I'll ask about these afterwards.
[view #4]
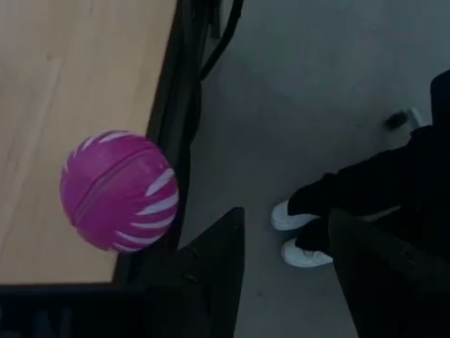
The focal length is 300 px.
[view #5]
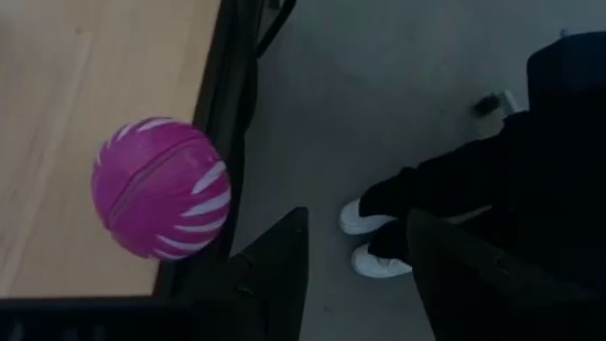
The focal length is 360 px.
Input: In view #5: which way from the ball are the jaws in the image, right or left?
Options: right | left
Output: right
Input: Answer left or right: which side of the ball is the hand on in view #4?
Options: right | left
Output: right
